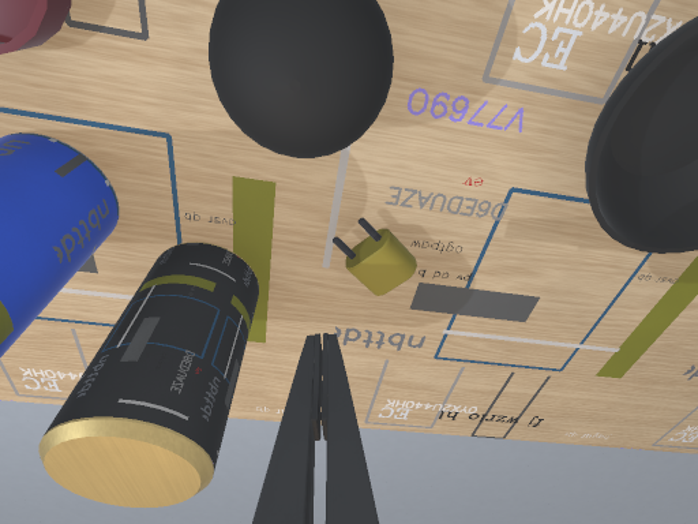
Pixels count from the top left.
### Distance of the can at 158,385 from the lens? [cm] Answer in a sentence.
The camera sees the can at 158,385 at a depth of 15.3 cm.

### Distance of the plug at 378,259 from the lens? [cm] Answer in a sentence.
The camera sees the plug at 378,259 at a depth of 21.8 cm.

### Distance of the ball at 301,71 from the lens? [cm] Answer in a sentence.
The camera sees the ball at 301,71 at a depth of 11.9 cm.

### Distance of the spot at 10,283 from the lens? [cm] Answer in a sentence.
The camera sees the spot at 10,283 at a depth of 14.3 cm.

### Distance of the spot at 509,223 from the lens? [cm] Answer in a sentence.
The camera sees the spot at 509,223 at a depth of 23.1 cm.

### Distance of the spot at 540,49 from the lens? [cm] Answer in a sentence.
The camera sees the spot at 540,49 at a depth of 17.7 cm.

### Left or right: which way must the jaws travel to line up with the plug at 378,259? Answer in a sentence.
To reach the plug at 378,259, the hand has to go right.

### L/R offset to the ball at 301,71 from the tips? [cm] Answer in a sentence.
The lateral move that lines the hand up with the ball at 301,71 is 0.3 cm left.

